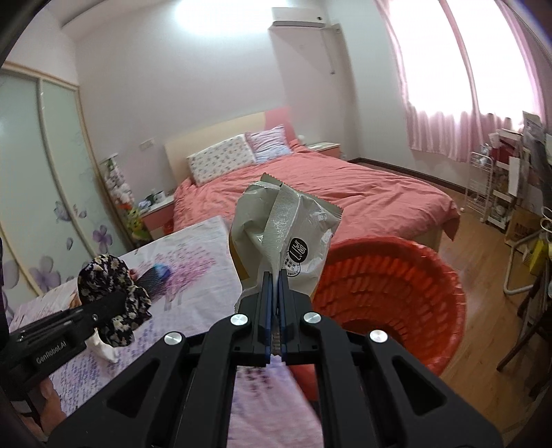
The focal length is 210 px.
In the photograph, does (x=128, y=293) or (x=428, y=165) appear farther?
(x=428, y=165)

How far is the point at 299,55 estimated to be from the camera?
210.5 cm

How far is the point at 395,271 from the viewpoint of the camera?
1.111ft

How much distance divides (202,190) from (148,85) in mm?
1449

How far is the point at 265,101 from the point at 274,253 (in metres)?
2.56

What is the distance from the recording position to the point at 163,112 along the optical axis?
1.83m

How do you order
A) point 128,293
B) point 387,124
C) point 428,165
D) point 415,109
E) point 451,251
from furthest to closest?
point 387,124
point 428,165
point 415,109
point 451,251
point 128,293

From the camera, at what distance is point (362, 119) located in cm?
260.0

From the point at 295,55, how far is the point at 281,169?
173.9 cm

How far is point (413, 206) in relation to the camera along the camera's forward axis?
2.724 feet

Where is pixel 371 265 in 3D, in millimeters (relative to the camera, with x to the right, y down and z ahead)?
(177, 76, 365)

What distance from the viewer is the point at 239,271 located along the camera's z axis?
5.67 inches

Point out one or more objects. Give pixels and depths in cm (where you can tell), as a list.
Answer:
- lavender-print sheet (193, 276): 35.8 cm
- orange mesh bin (390, 293)
- grey snack wrapper (286, 238): 12.9 cm

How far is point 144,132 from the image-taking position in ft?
6.01

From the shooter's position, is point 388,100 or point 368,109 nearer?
point 388,100

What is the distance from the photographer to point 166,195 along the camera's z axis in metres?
2.13

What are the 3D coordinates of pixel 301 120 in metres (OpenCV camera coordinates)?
(0.318, -1.324, 2.468)

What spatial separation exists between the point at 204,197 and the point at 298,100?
5.748 feet
